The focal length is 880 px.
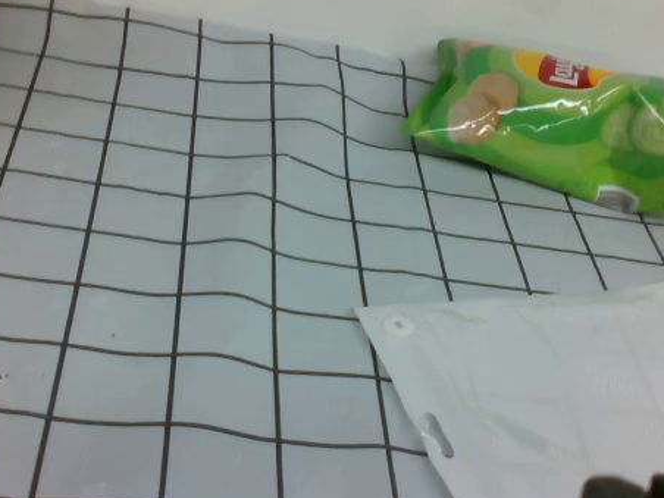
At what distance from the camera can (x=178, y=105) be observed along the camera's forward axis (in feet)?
1.586

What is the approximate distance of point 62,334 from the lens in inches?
13.70

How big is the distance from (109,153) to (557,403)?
24.4 cm

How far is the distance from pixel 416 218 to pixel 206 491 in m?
0.207

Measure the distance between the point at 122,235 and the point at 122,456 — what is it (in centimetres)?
11.8

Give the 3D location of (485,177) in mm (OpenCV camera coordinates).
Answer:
(88, -41, 516)

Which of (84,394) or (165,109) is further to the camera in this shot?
(165,109)

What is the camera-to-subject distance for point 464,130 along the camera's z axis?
1.633ft

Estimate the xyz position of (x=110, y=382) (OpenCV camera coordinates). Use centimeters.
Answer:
(-8.6, 5.2, 33.7)

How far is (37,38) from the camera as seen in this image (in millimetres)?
491

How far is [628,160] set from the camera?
1.643 ft

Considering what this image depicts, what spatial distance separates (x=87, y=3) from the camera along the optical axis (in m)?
0.530

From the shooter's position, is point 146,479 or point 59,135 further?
point 59,135

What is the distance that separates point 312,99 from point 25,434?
282mm

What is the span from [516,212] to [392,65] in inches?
5.53

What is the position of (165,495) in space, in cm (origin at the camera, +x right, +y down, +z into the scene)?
(-5.9, 8.8, 30.9)

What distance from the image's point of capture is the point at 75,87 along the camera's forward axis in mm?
469

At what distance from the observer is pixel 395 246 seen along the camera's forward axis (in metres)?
0.448

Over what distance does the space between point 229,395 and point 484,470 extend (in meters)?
0.107

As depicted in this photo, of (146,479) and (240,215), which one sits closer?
(146,479)

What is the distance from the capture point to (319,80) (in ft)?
1.776
